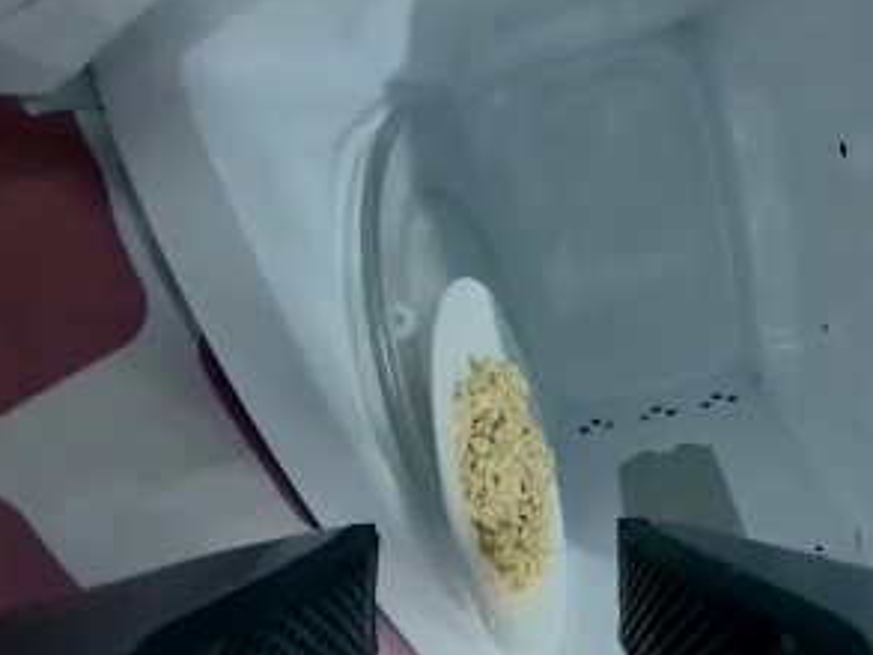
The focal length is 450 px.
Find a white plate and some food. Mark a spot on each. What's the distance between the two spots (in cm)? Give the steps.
White plate: at (472, 328), depth ≈ 17.3 cm
Food: at (505, 462), depth ≈ 15.8 cm
Difference across the image ≈ 4.9 cm
Depth difference = 17.3 − 15.8 = 1.5 cm
Straight-line distance = √(difference across the image² + depth difference²) = √(4.9² + 1.5²) = 5.1 cm
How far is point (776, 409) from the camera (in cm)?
30.3
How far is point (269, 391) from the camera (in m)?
0.11
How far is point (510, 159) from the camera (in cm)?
32.0
